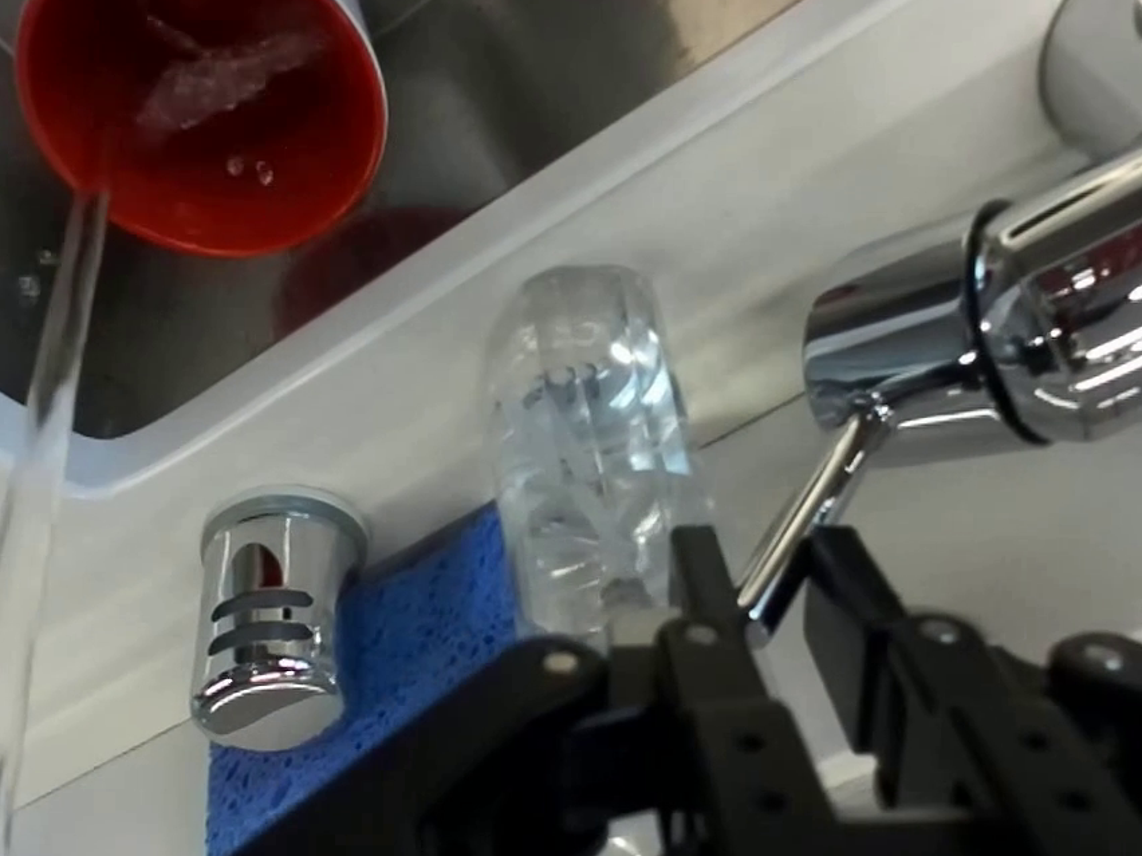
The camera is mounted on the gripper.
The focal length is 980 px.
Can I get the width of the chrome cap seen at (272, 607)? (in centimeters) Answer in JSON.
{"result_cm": 3.5}
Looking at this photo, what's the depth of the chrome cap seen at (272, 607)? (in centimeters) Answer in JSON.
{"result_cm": 24.5}
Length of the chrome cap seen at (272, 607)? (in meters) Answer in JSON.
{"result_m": 0.067}
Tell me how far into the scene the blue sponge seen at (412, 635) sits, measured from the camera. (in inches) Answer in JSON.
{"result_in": 10.4}
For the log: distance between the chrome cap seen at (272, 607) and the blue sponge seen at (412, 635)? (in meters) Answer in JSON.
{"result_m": 0.038}
